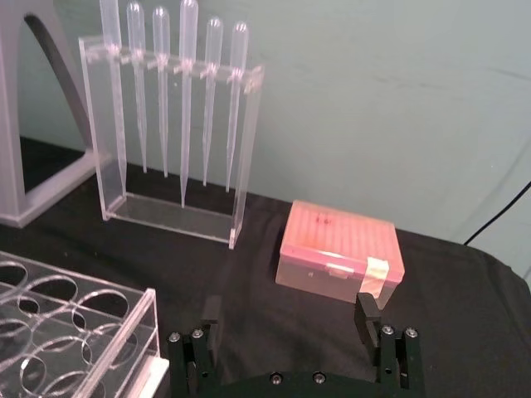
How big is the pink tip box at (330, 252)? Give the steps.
Actual size ≈ 11.5 cm
Opposite edges: (283, 241), (403, 270)
Size in the image = √((403 - 283)² + (270 - 241)²) = 123 px
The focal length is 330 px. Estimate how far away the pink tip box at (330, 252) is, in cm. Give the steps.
Depth = focal length × actual size / size in the image = 330 × 11.5 / 123 = 30.9 cm
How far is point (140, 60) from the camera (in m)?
0.29
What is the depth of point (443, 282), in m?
0.38
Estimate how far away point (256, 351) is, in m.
0.27
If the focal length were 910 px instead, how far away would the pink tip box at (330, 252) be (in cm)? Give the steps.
Depth = focal length × actual size / size in the image = 910 × 11.5 / 123 = 85.1 cm
